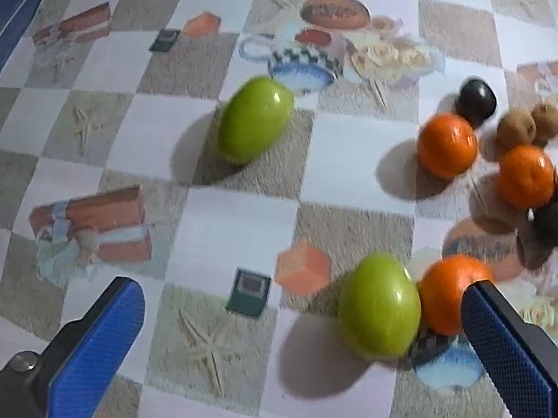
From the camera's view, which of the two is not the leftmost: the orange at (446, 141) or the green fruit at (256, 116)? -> the orange
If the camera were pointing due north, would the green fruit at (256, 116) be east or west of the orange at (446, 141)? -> west
